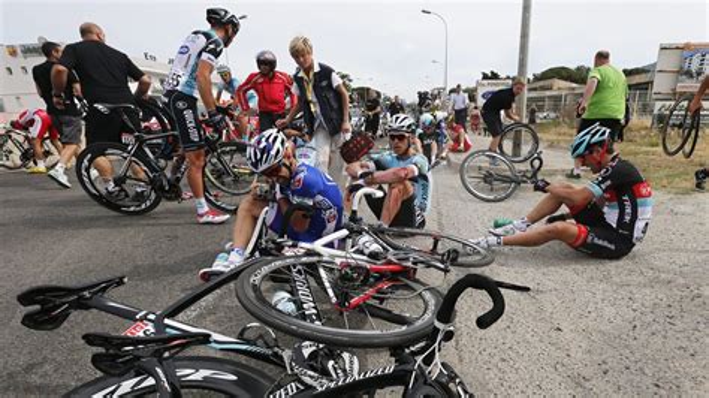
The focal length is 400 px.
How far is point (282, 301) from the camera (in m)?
1.810
